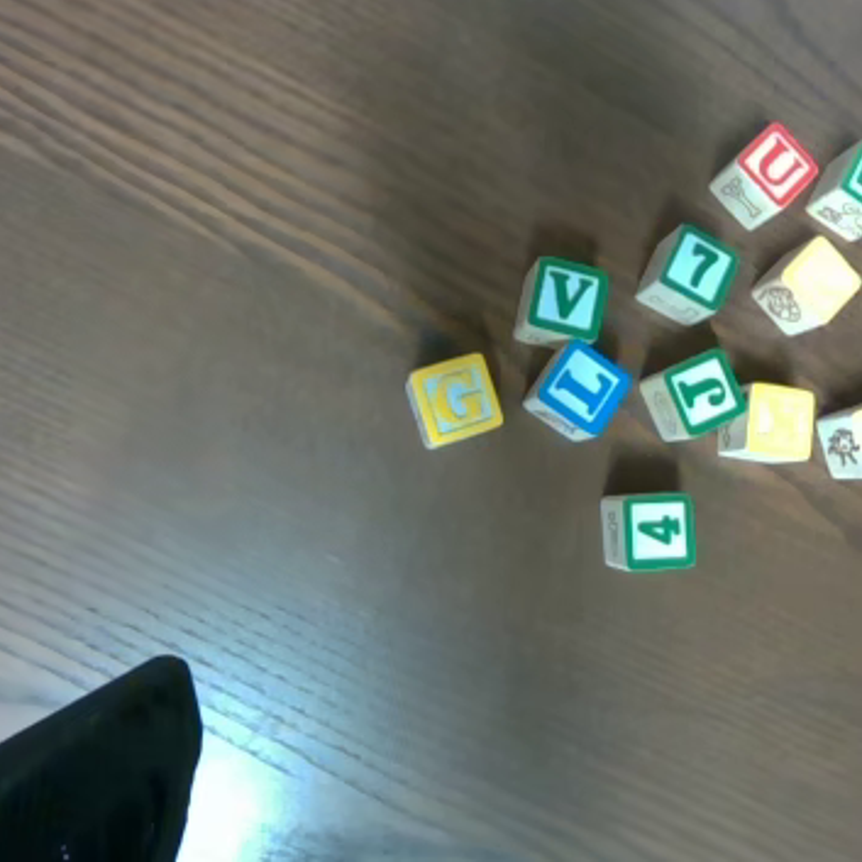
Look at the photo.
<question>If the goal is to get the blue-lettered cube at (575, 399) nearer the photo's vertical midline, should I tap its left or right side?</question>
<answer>right</answer>
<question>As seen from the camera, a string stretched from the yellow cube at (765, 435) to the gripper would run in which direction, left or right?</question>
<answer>left</answer>
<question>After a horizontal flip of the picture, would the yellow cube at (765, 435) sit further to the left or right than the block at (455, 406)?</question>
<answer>left</answer>
